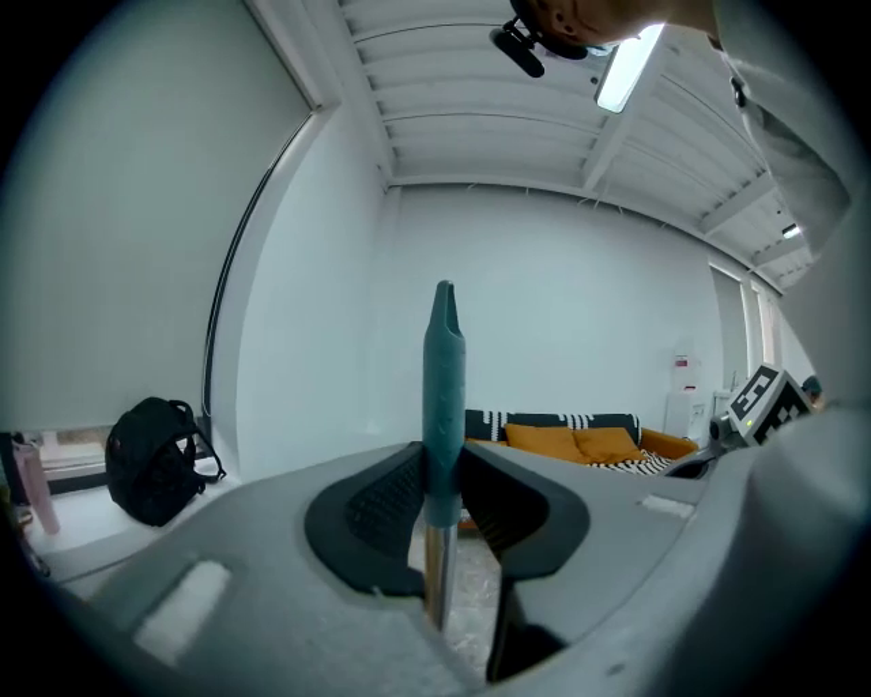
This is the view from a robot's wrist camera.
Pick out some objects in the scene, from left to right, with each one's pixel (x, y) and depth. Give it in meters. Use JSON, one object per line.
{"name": "orange cushion", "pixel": [557, 443], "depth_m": 1.186}
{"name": "orange cushion", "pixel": [609, 445], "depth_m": 1.093}

